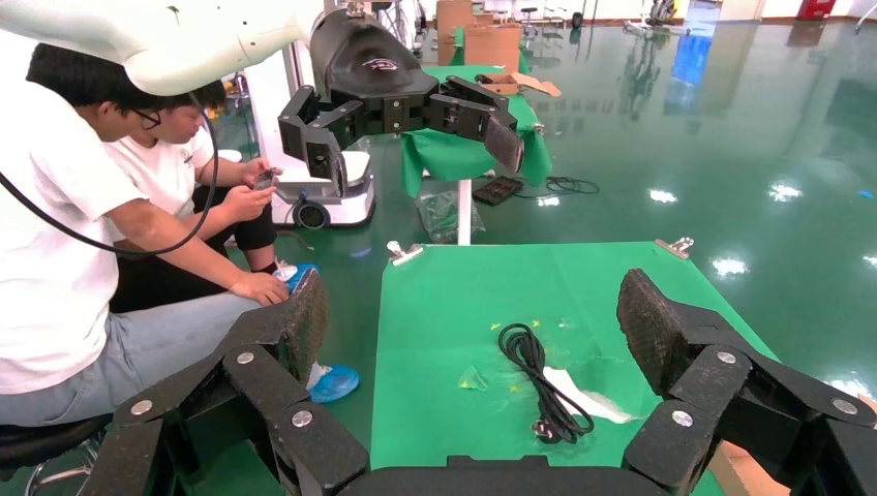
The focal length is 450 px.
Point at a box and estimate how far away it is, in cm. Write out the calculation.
Position in the image: (491, 41)
Edges: (464, 48), (519, 48)
Size in the image = 519 − 464 = 55 px
Real size ≈ 29.8 cm
Distance from the camera = focal length × real size ÷ size in the image = 450 × 29.8 ÷ 55 = 243.8 cm
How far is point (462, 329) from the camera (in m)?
0.72
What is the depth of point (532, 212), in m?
2.25
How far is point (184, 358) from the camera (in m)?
0.97
